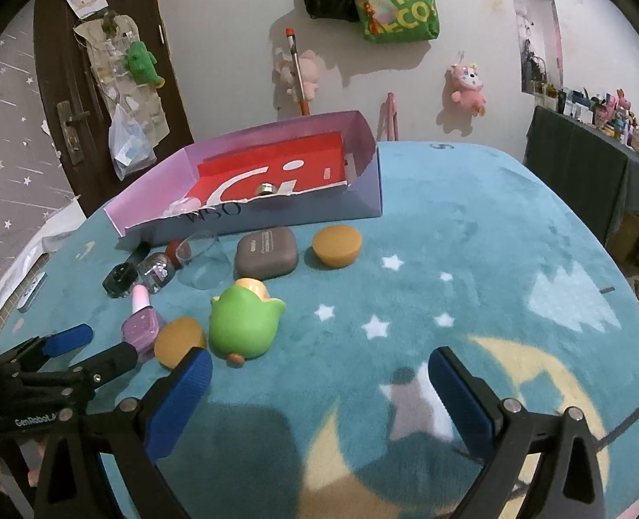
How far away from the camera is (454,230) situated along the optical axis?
20.9 cm

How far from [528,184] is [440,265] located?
0.233m

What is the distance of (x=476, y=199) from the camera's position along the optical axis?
24.3 centimetres

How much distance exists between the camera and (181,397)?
7.7 centimetres

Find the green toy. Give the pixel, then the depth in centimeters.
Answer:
(243, 326), 13.4 centimeters

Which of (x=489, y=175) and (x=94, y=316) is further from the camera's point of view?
(x=489, y=175)

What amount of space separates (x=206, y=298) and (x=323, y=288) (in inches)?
3.66

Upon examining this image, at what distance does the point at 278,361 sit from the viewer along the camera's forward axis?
0.143m

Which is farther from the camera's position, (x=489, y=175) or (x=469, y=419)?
(x=489, y=175)

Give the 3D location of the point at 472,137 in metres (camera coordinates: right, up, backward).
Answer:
(0.758, 0.620, -1.058)

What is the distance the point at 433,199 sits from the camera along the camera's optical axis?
9.98 inches

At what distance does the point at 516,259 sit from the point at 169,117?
148.1 centimetres

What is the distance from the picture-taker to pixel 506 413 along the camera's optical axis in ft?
0.180

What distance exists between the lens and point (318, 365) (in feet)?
0.450

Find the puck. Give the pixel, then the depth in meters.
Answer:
[178,348], 0.139 meters

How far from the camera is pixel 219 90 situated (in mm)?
1095

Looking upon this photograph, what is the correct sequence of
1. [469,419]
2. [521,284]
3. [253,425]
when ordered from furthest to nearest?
[521,284]
[253,425]
[469,419]

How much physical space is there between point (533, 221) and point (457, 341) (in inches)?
7.01

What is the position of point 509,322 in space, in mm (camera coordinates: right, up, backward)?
(117, -37, -130)
